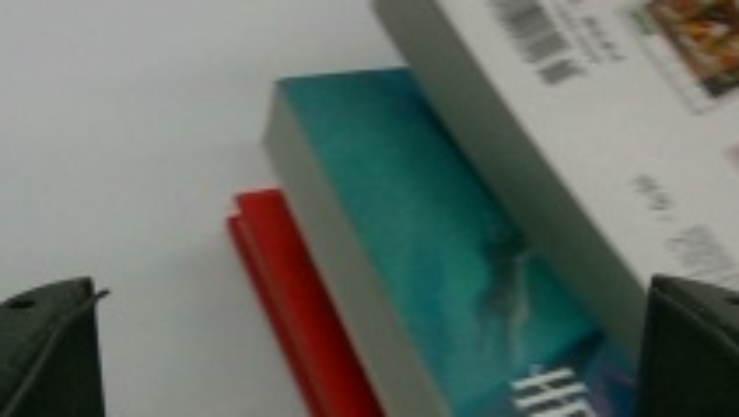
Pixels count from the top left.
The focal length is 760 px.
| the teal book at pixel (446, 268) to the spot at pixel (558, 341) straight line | 2.3 cm. |
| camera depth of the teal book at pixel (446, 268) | 13.9 cm. |
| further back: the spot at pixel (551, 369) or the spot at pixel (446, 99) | The spot at pixel (446, 99). |
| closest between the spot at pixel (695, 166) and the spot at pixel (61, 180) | The spot at pixel (695, 166). |
